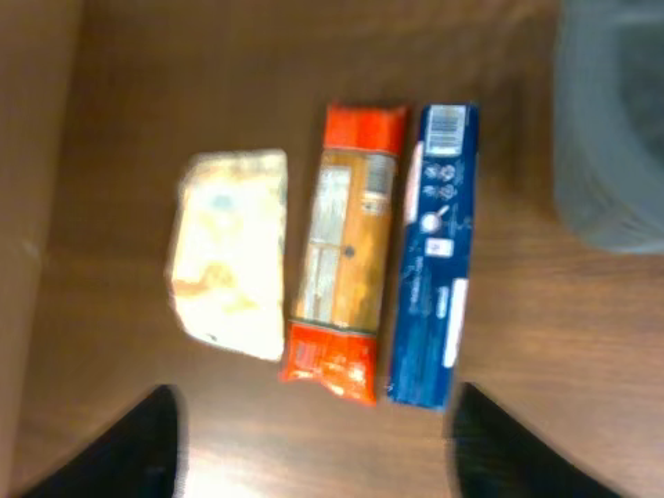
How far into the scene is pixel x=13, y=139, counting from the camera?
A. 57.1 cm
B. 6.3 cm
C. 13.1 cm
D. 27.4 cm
A

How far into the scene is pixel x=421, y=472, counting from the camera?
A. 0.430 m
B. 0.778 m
A

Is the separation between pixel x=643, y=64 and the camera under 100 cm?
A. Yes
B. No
A

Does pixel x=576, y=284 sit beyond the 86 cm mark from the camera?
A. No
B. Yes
A

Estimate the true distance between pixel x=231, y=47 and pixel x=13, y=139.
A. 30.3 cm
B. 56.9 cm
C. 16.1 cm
A

